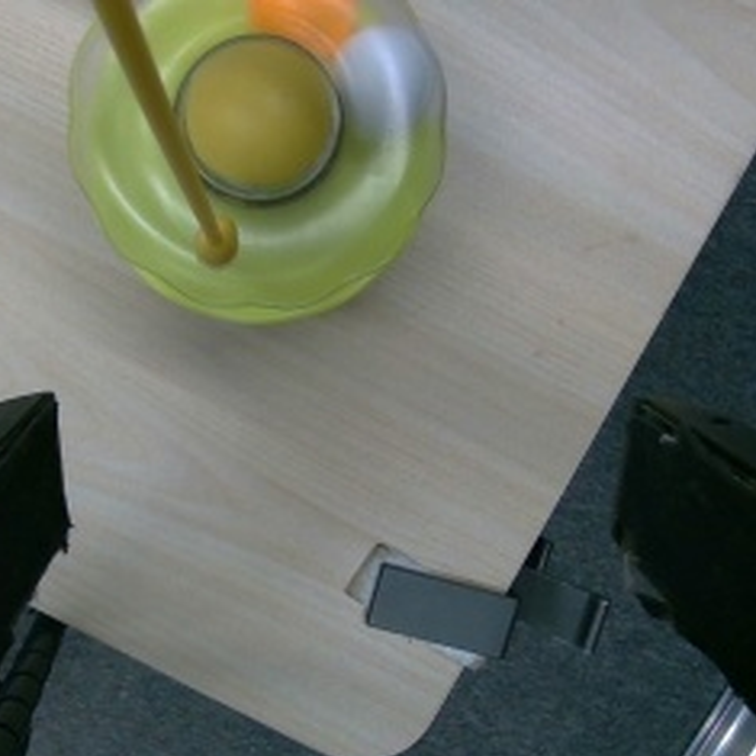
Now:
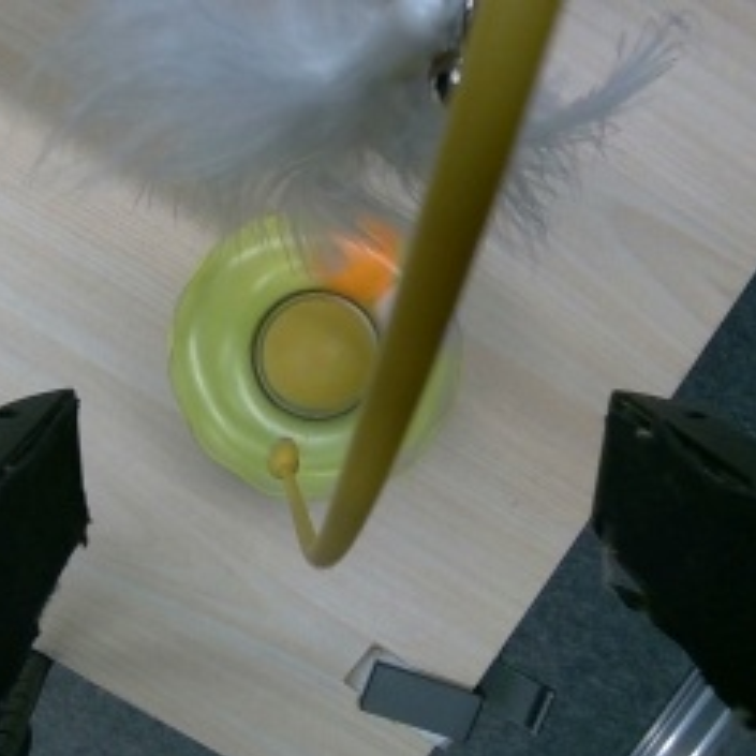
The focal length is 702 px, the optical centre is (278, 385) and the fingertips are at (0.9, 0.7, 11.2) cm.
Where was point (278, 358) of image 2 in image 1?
[203, 117]
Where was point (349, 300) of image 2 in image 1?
[293, 46]
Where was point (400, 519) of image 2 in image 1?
[396, 382]
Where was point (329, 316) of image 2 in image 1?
[267, 61]
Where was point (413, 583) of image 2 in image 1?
[420, 463]
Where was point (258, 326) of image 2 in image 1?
[178, 97]
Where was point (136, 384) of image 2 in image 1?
[64, 237]
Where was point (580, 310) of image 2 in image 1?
[602, 103]
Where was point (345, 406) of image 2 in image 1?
[297, 176]
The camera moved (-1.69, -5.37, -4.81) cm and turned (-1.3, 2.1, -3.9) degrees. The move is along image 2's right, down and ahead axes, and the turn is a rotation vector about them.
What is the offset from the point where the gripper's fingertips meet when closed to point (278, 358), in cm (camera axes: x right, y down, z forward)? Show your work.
Match in image 1: (203, 117)
Lens distortion: small
Without the rotation = (203, 117) rotated by (1.3, -2.1, 3.9) degrees = (195, 92)
Shift in y = 92 - 358 = -266 px
Pixels from centre = 92 - 385 = -293 px
Depth = (focal length * move down - pixels from centre * move ahead) / shift = (702 * (-5.37) - (-293) * (-4.81)) / (-266) = (-3769.74 - 1409.33) / (-266) = -5179.07 / (-266) = 19.5 cm
Right of the camera = (x - centre x) * depth / focal length = (278 - 278) * 19.5 / 702 = 0.0 cm
Down from the camera = (y - centre y) * depth / focal length = (358 - 385) * 19.5 / 702 = -0.8 cm
Offset = (right, down, depth) - fingertips = (0.0, -0.8, 19.5) - (0.9, 0.7, 11.2) = (-0.9, -1.5, 8.3) cm
If I closed now, would that point be between the fingertips? no
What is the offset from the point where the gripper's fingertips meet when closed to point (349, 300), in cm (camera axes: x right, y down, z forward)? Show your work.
Match in image 1: (293, 46)
Lens distortion: small
Without the rotation = (293, 46) rotated by (1.3, -2.1, 3.9) degrees = (291, 27)
Shift in y = 27 - 300 = -273 px
Pixels from centre = 27 - 385 = -358 px
Depth = (focal length * move down - pixels from centre * move ahead) / shift = (702 * (-5.37) - (-358) * (-4.81)) / (-273) = (-3769.74 - 1721.98) / (-273) = -5491.72 / (-273) = 20.1 cm
Right of the camera = (x - centre x) * depth / focal length = (349 - 278) * 20.1 / 702 = 2.0 cm
Down from the camera = (y - centre y) * depth / focal length = (300 - 385) * 20.1 / 702 = -2.4 cm
Offset = (right, down, depth) - fingertips = (2.0, -2.4, 20.1) - (0.9, 0.7, 11.2) = (1.1, -3.1, 8.9) cm
If I closed now, would that point be between the fingertips? no
